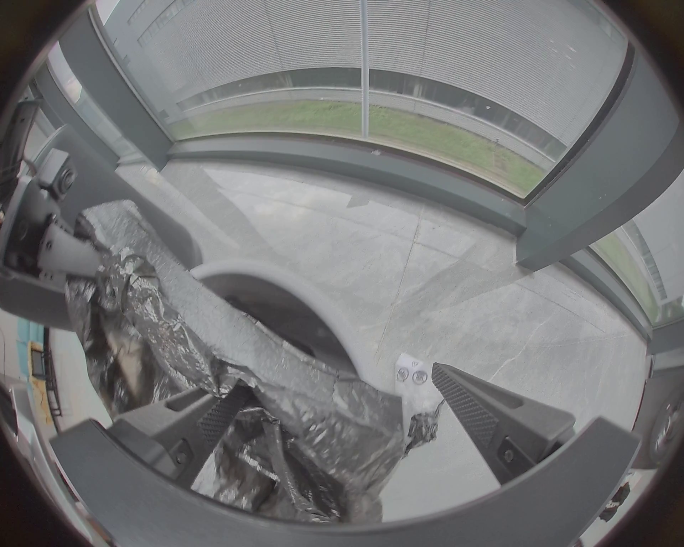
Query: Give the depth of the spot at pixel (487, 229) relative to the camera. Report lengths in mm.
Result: 346 mm
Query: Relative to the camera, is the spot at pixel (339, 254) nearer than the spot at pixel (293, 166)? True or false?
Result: true
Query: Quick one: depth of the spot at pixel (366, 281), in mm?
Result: 344 mm
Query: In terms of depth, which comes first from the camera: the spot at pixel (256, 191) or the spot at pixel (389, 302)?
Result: the spot at pixel (389, 302)
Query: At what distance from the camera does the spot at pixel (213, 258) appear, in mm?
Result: 395 mm
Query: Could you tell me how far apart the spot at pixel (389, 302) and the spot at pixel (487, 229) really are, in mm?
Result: 289 mm
